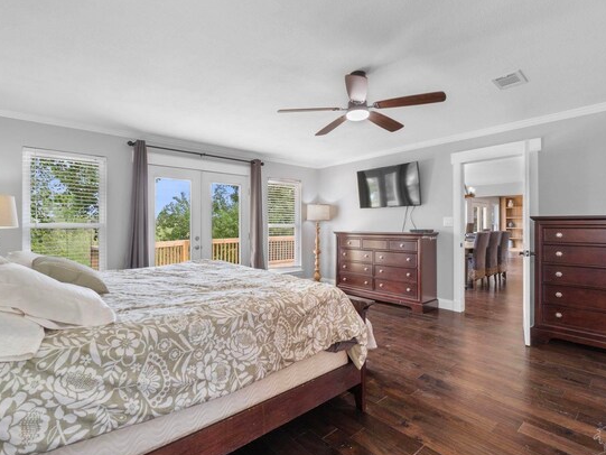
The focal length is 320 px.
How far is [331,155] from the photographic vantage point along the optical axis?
5541 mm

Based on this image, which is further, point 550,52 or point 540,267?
point 540,267

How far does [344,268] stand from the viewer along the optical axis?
5417mm

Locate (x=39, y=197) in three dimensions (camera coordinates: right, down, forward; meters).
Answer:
(-3.01, -0.34, 3.60)

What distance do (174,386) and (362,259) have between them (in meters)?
4.09

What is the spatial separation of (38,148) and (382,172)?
4.59 meters

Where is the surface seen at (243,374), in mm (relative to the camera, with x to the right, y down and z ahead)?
(-281, 696, 1510)

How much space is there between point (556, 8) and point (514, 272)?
757 cm

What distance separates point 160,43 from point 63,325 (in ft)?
6.17

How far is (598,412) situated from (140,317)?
2.83 m

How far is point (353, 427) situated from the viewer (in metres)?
1.95

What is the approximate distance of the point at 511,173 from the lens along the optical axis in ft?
26.0

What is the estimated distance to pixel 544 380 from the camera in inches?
99.5

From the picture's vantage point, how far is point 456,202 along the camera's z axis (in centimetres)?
448

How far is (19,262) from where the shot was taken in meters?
2.02

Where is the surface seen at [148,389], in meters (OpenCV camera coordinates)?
(-0.61, 0.63, 1.25)

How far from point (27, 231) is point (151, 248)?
132 centimetres

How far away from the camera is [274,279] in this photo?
239cm

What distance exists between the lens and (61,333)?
1193 millimetres

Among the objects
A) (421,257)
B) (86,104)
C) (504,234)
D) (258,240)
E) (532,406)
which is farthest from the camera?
(504,234)

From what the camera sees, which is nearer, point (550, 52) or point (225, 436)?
point (225, 436)

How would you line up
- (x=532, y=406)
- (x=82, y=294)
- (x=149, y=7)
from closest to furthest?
(x=82, y=294) < (x=149, y=7) < (x=532, y=406)
